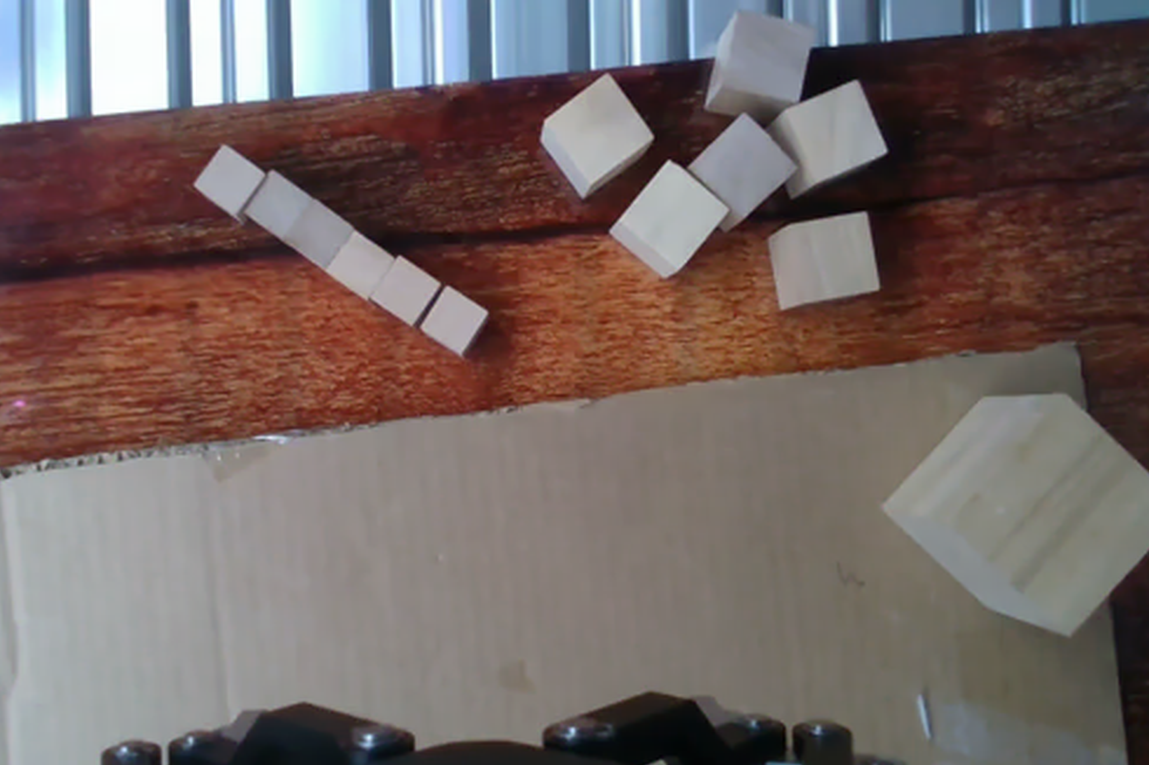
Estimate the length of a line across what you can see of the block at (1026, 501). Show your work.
Physical size: about 7.8 cm
Endpoints: (953, 432), (1115, 585)
Size in pixels = sqrt((1115 - 953)^2 + (585 - 432)^2) = 223 px
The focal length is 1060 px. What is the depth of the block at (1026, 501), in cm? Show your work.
Distance = focal length * physical size / size in pixels = 1060 * 7.8 / 223 = 37.1 cm
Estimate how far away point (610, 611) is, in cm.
42.0
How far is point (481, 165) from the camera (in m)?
0.425
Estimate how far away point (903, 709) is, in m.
0.425
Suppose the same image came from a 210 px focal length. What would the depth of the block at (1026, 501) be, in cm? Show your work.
Distance = focal length * physical size / size in pixels = 210 * 7.8 / 223 = 7.3 cm
